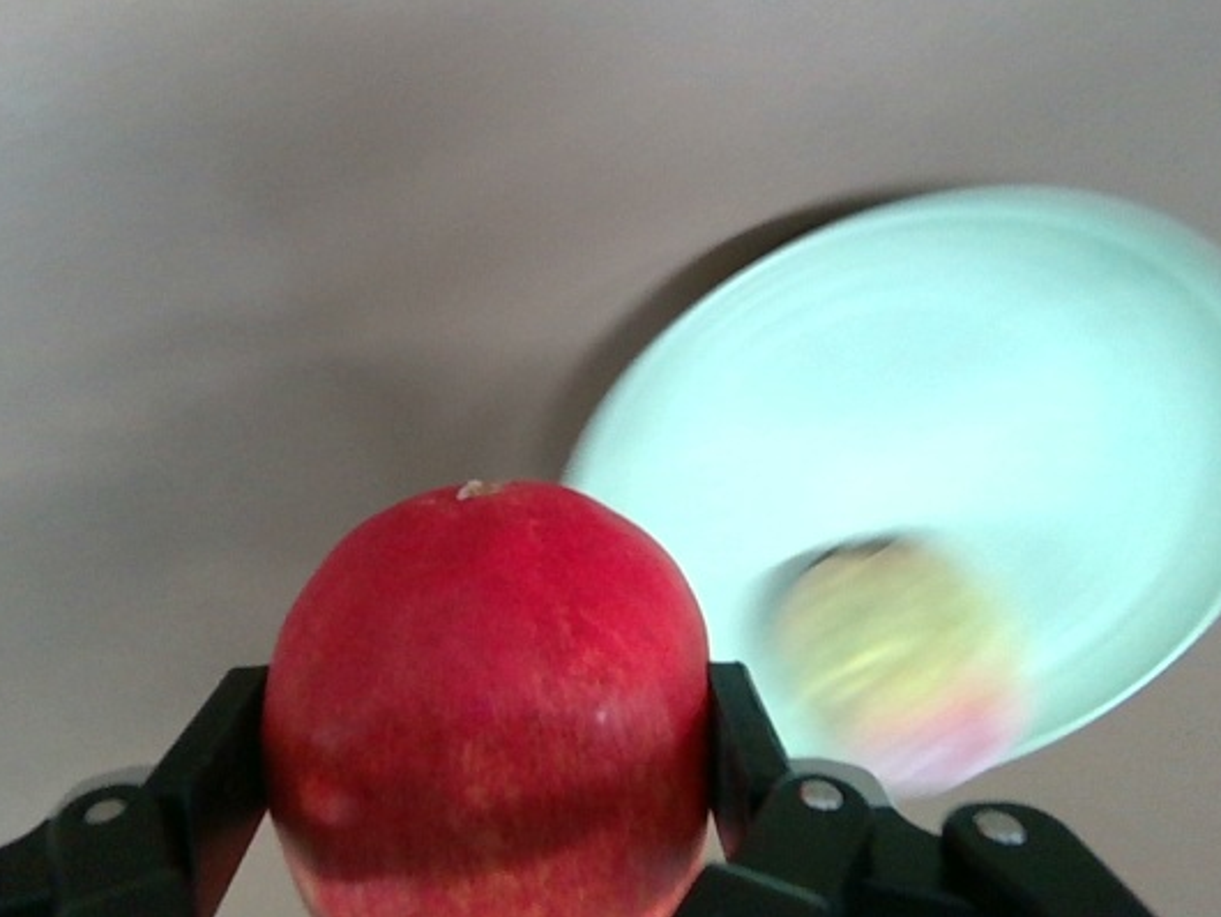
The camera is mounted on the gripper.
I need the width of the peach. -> roughly 7.0 cm
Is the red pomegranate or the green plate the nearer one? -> The red pomegranate is closer to the camera.
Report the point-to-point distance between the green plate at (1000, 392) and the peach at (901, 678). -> My estimate is 9.7 cm.
